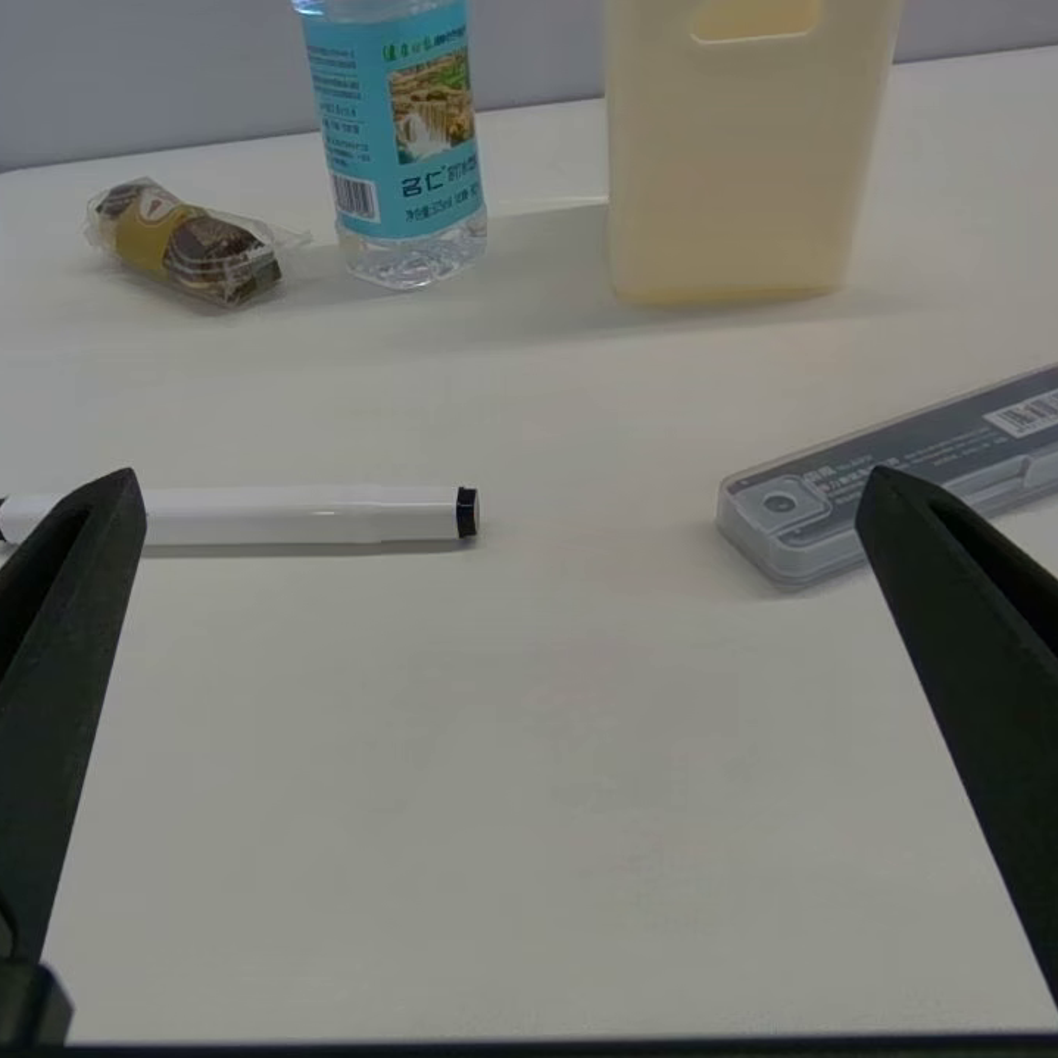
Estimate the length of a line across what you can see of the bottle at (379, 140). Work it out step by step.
Real span ≈ 5.9 cm
Edge pixels: (325, 146), (472, 132)
Apparent span = √((472 − 325)² + (146 − 132)²) = 148 px
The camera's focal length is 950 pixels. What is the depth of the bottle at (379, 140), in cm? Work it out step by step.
Depth = focal length × real span ÷ apparent span = 950 × 5.9 ÷ 148 = 37.9 cm
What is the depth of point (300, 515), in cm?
27.8
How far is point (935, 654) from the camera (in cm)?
10.5
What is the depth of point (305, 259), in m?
0.449
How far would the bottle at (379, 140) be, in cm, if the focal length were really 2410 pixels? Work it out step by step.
Depth = focal length × real span ÷ apparent span = 2410 × 5.9 ÷ 148 = 96.1 cm
